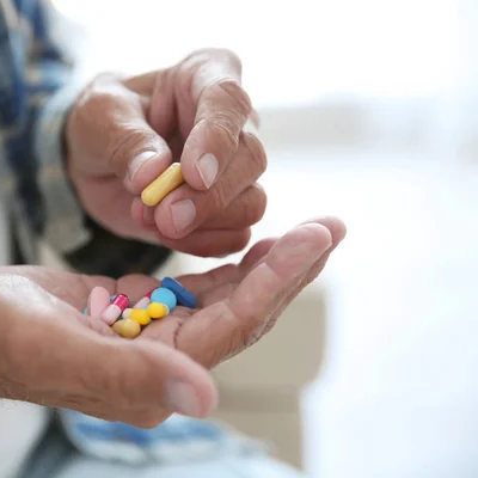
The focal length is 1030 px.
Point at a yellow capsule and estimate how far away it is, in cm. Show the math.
Position in the image: (163, 184)
Endpoints: (145, 203), (181, 167)
Size in pixels = √((181 - 145)² + (203 - 167)²) = 51 px
Real size ≈ 2.2 cm
Depth = focal length · real size / size in pixels = 1030 · 2.2 / 51 = 44.4 cm
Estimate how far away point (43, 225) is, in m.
0.633
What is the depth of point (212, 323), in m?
0.395
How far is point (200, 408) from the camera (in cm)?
34.4
